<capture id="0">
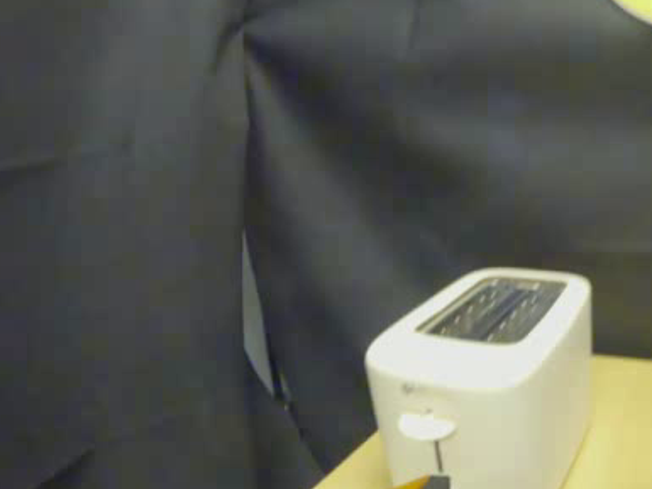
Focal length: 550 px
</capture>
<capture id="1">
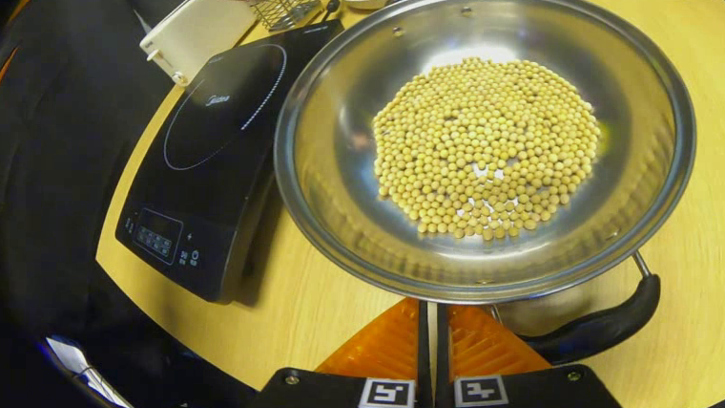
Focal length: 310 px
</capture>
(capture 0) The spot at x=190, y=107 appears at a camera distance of 75.3 centimetres.
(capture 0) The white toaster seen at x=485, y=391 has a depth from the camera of 31.7 centimetres.
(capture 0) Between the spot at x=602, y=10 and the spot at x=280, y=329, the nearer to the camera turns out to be the spot at x=602, y=10.
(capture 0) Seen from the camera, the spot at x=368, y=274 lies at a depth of 79.7 centimetres.
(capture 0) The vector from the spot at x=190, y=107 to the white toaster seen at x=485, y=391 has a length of 62.0 centimetres.
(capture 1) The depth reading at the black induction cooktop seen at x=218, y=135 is 28.7 centimetres.
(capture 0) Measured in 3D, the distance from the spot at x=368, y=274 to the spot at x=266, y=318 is 24.5 centimetres.
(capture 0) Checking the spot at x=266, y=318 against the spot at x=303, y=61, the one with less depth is the spot at x=303, y=61.
